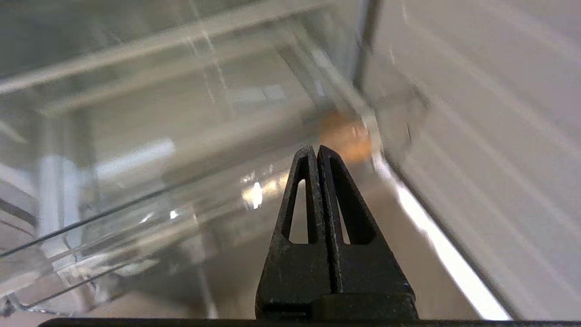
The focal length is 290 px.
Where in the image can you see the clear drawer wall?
(113, 218)

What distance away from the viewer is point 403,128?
0.335 m

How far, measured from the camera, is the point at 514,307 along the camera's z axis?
29.3 cm
